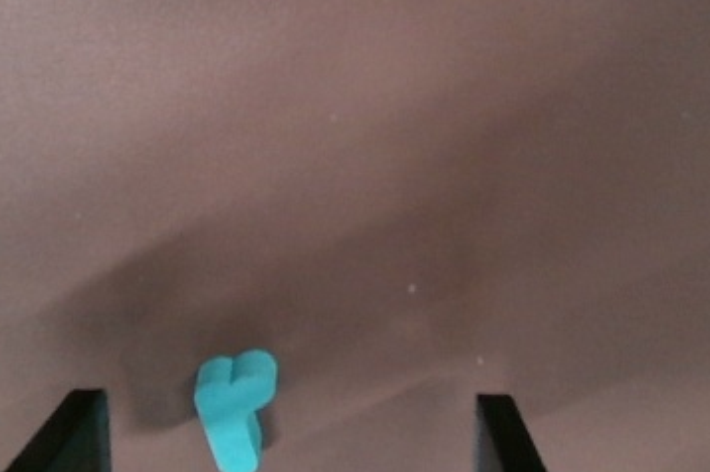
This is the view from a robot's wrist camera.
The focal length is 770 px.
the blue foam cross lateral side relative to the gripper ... Left
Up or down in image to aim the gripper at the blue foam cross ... Up
